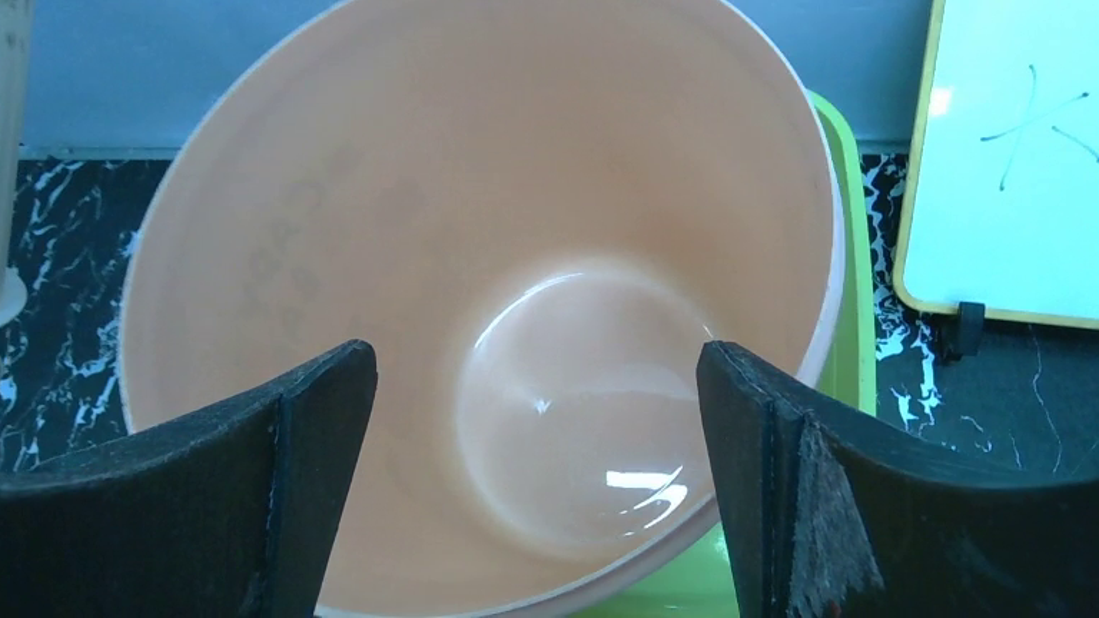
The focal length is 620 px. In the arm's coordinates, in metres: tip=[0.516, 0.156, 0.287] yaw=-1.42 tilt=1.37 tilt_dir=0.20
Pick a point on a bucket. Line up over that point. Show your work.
Bucket: at (565, 106)
Going straight down, the gripper lands at: (642, 505)
Gap right in the picture ≈ -0.008 m
Gap up in the picture ≈ 0.157 m
Picture right, in the arm's axes = (cos(yaw), sin(yaw)) = (cos(-1.42), sin(-1.42)) = (0.150, -0.989)
Picture up, in the arm's axes = (-sin(yaw), cos(yaw)) = (0.989, 0.150)
Move = gap right × picture right + gap up × picture up = -0.008 × (0.150, -0.989) + 0.157 × (0.989, 0.150) = (0.154, 0.031) m
New position = tip + move = (0.516, 0.156) + (0.154, 0.031) = (0.670, 0.187) m
Length of the move = √(0.154² + 0.031²) = 0.157 m
Lined up to begin with (within 0.02 m)? 0.157 ≥ 0.02, so no
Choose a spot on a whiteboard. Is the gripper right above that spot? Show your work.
Whiteboard: at (1038, 216)
Going straight down, the gripper lands at: (642, 505)
Gap right in the picture ≈ 0.243 m
Gap up in the picture ≈ 0.139 m
Picture right, in the arm's axes = (cos(yaw), sin(yaw)) = (cos(-1.42), sin(-1.42)) = (0.150, -0.989)
Picture up, in the arm's axes = (-sin(yaw), cos(yaw)) = (0.989, 0.150)
Move = gap right × picture right + gap up × picture up = 0.243 × (0.150, -0.989) + 0.139 × (0.989, 0.150) = (0.174, -0.219) m
New position = tip + move = (0.516, 0.156) + (0.174, -0.219) = (0.690, -0.063) m
Length of the move = √(0.174² + (-0.219)²) = 0.280 m
Lined up (within 0.02 m)? 0.280 ≥ 0.02, so no
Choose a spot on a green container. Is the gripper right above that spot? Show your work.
Green container: at (687, 590)
Going straight down, the gripper lands at: (642, 505)
Gap right in the picture ≈ 0.024 m
Gap up in the picture ≈ -0.047 m
Picture right, in the arm's axes = (cos(yaw), sin(yaw)) = (cos(-1.42), sin(-1.42)) = (0.150, -0.989)
Picture up, in the arm's axes = (-sin(yaw), cos(yaw)) = (0.989, 0.150)
Move = gap right × picture right + gap up × picture up = 0.024 × (0.150, -0.989) + (-0.047) × (0.989, 0.150) = (-0.043, -0.031) m
New position = tip + move = (0.516, 0.156) + (-0.043, -0.031) = (0.473, 0.125) m
Length of the move = √((-0.043)² + (-0.031)²) = 0.053 m
Lined up (within 0.02 m)? 0.053 ≥ 0.02, so no
